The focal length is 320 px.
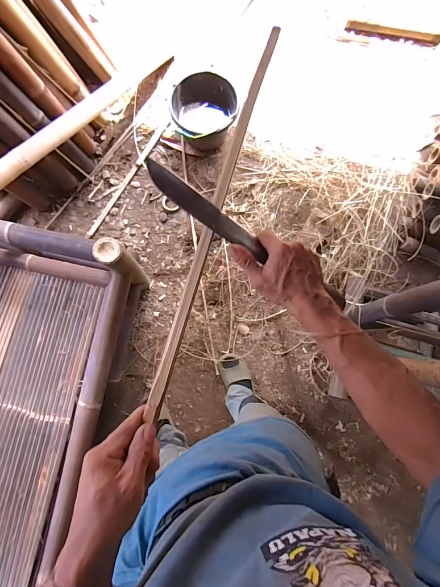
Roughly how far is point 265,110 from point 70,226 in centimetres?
102.6

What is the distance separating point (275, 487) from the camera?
0.385 metres

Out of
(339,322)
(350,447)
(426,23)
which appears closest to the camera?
(339,322)

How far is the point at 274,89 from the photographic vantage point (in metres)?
1.513

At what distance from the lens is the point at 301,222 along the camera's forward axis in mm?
1410

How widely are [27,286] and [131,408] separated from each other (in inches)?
23.77

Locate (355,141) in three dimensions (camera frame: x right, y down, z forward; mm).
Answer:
(624, -700, 1489)

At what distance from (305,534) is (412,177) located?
1429 millimetres

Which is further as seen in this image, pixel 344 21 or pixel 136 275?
pixel 344 21

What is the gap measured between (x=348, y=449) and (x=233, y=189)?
3.921ft

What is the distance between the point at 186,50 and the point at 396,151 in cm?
105.9

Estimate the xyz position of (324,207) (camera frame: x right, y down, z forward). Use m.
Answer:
(0.461, -0.376, 1.421)

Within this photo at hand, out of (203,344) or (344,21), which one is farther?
(344,21)

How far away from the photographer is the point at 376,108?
1520 mm

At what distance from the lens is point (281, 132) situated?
148.3 cm

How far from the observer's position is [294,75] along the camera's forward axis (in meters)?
1.528

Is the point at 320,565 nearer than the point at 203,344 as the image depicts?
Yes

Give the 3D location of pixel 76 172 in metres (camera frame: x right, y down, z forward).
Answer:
(-0.611, -0.515, 1.377)

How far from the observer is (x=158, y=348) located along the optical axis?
4.387ft

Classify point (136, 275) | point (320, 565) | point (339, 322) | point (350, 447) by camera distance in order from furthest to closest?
point (350, 447), point (136, 275), point (339, 322), point (320, 565)

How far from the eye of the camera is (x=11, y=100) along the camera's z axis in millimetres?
1051

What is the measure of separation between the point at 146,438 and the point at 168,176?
0.299m

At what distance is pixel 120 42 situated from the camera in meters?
1.486
